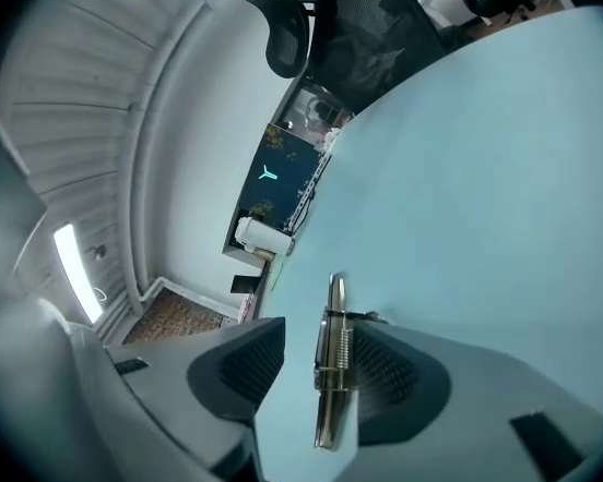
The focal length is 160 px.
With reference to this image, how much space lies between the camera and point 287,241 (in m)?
0.550

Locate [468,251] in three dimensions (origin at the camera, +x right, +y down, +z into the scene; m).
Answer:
(0.102, 0.007, 0.073)

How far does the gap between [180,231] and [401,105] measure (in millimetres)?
2619

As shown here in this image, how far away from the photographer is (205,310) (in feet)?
8.458

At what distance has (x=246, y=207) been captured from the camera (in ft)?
2.190

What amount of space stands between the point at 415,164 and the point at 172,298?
3.417 meters

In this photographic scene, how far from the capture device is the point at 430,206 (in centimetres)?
11.1

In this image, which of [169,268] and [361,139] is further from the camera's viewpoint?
[169,268]

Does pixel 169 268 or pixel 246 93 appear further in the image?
pixel 169 268

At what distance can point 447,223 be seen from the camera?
93 millimetres

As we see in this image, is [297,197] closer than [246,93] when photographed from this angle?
Yes

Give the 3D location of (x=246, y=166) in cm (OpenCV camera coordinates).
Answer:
(-63.9, -84.2, 175.0)

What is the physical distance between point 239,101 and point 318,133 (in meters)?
0.968

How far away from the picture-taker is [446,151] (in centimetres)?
10.5

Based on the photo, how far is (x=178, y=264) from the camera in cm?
228.5

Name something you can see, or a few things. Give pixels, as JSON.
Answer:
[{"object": "clip", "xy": [333, 366]}]

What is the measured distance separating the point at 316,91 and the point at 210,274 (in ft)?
9.392

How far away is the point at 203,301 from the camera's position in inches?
92.26
